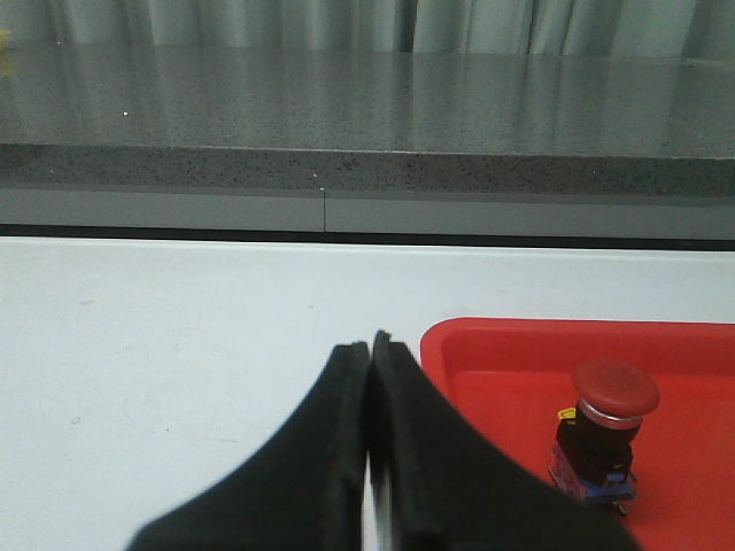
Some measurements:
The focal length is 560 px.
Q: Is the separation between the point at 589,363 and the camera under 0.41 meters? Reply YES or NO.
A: YES.
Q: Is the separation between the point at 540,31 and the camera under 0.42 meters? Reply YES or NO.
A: NO.
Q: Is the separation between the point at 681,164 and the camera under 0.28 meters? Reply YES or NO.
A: NO.
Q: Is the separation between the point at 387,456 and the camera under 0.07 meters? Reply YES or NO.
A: NO.
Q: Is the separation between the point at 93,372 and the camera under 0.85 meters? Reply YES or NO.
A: YES.
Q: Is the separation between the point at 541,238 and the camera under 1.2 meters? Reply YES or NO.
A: YES.
